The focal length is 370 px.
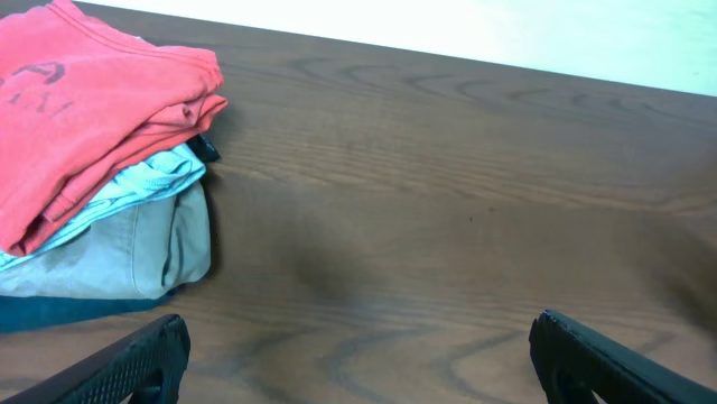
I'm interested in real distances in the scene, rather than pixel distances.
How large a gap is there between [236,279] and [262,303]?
37mm

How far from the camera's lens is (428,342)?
0.37m

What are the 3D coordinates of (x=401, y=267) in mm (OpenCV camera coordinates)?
(46, 74, 415)

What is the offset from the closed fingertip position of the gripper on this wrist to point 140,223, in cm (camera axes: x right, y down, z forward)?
(-18.3, -1.6, 20.6)

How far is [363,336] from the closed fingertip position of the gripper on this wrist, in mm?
285

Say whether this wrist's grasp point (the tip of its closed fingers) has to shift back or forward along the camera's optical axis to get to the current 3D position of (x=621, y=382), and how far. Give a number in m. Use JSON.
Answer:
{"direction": "back", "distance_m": 0.030}

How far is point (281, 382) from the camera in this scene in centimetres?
32.5

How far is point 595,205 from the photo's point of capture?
0.53m

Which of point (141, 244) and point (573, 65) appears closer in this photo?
point (141, 244)

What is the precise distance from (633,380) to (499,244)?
0.42 meters

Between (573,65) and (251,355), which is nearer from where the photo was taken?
(251,355)

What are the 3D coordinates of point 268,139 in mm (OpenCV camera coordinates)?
(-126, -85, 495)

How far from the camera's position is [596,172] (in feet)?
1.88

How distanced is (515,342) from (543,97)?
0.48 meters

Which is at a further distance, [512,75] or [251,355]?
[512,75]

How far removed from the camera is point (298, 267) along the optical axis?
1.290 feet

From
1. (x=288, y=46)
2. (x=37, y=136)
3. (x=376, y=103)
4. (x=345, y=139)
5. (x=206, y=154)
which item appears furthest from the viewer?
(x=288, y=46)

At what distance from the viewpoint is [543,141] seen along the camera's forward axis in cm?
59.4

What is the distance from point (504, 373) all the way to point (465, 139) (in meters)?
0.34

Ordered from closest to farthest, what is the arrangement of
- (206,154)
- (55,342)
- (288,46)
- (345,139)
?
1. (55,342)
2. (206,154)
3. (345,139)
4. (288,46)

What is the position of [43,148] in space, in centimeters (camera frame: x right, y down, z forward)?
(-23.5, -4.0, 26.6)

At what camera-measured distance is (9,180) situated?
0.836 ft

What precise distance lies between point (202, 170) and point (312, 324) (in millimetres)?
184

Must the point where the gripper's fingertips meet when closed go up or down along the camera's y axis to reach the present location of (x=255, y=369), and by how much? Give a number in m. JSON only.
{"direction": "down", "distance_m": 0.117}

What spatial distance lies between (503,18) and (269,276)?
1.960ft

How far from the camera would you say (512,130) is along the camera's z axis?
0.60 m

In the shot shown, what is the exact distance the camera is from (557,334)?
0.09 metres
